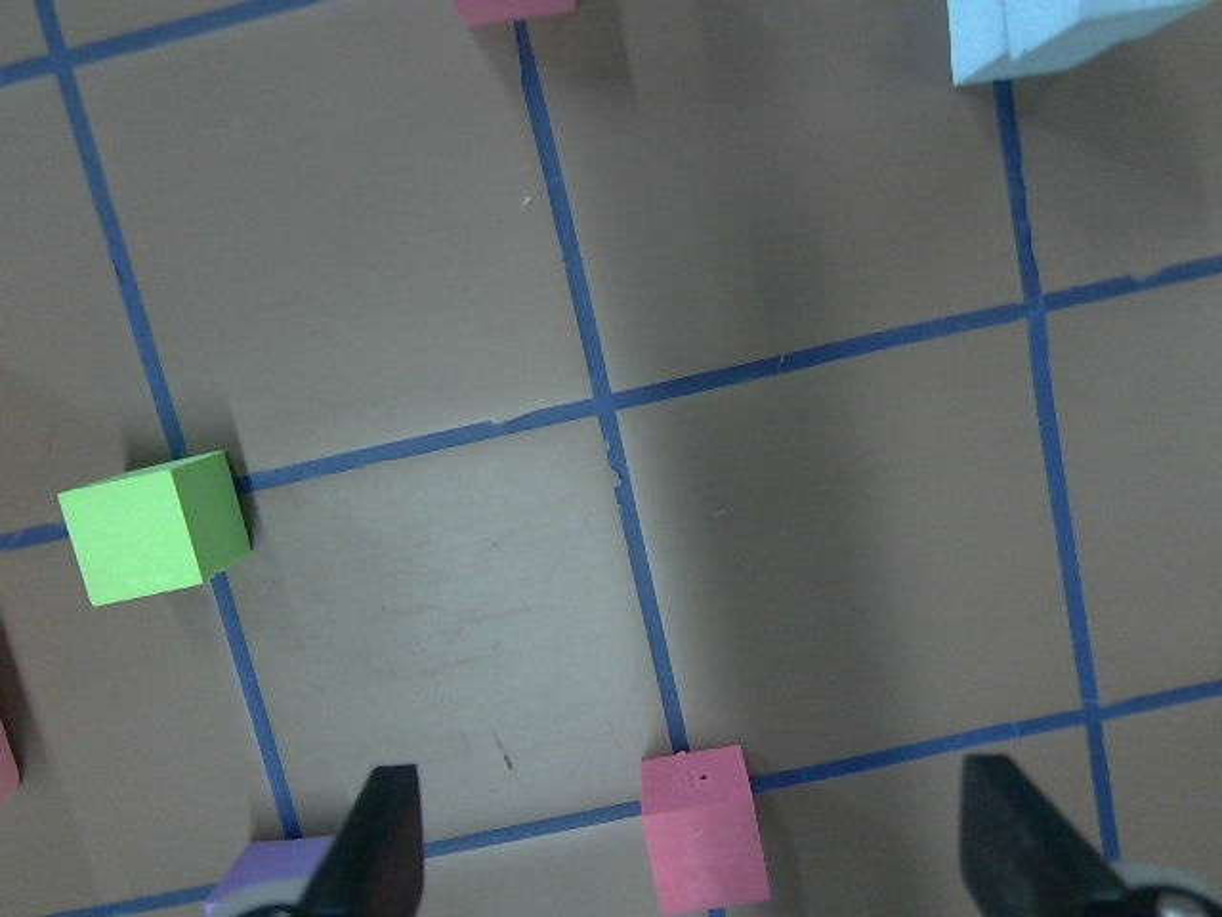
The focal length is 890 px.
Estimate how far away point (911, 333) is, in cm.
47.8
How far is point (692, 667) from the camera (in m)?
0.51
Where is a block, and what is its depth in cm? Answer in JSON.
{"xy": [155, 530], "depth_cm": 44.4}
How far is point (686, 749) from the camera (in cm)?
51.7
